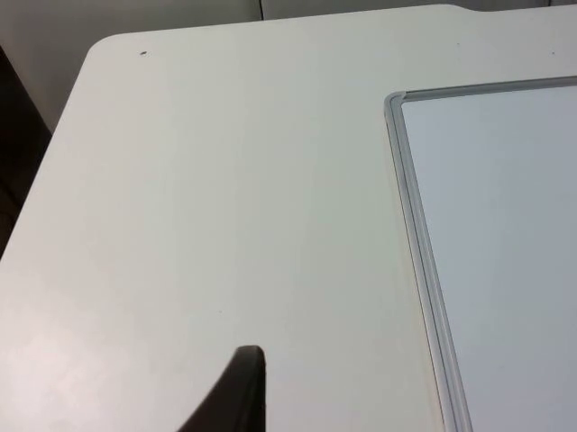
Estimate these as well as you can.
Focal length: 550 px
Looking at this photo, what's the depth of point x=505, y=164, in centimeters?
52.3 cm
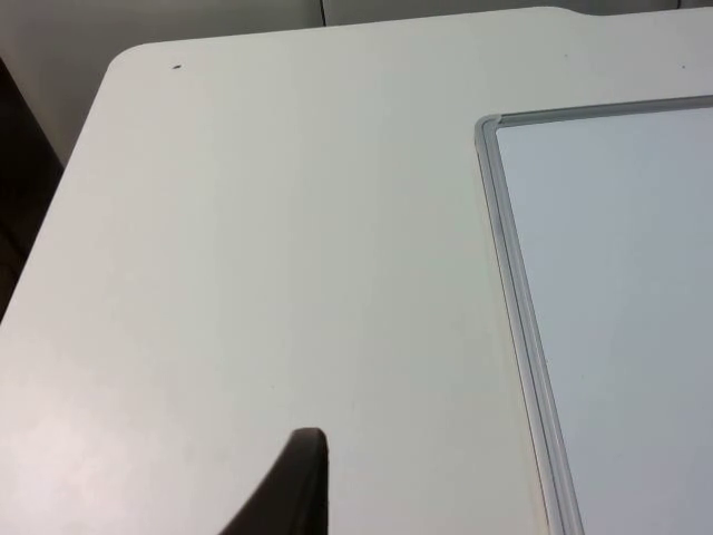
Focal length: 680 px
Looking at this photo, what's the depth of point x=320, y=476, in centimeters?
9.5 cm
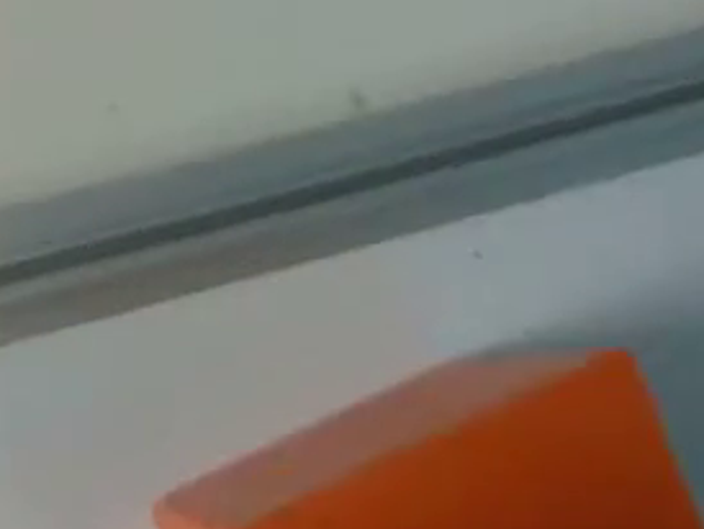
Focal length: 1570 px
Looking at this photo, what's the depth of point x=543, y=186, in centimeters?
24.1 cm
